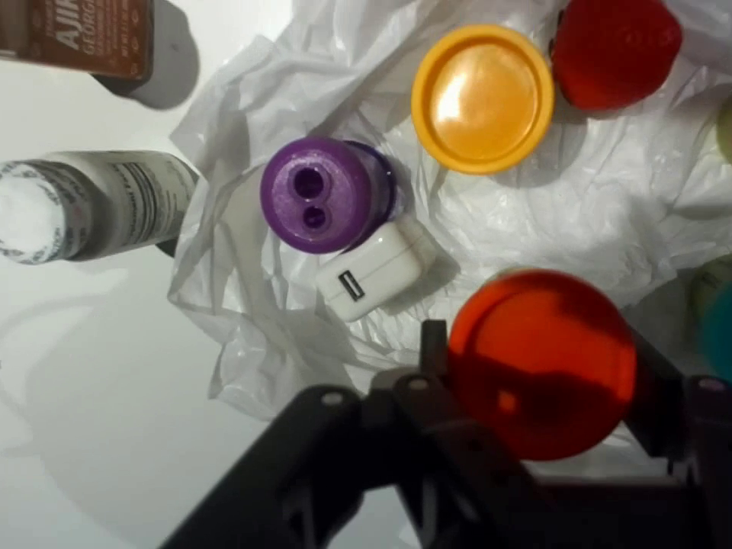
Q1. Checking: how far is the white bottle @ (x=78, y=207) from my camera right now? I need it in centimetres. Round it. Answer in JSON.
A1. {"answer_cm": 21}

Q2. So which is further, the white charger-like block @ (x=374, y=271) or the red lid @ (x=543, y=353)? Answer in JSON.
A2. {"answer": "white charger-like block"}

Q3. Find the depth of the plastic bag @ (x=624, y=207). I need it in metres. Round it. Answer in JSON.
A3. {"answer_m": 0.24}

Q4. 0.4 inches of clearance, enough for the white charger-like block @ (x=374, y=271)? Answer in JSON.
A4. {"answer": false}

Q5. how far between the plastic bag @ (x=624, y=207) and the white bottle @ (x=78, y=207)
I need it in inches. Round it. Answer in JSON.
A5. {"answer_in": 9}

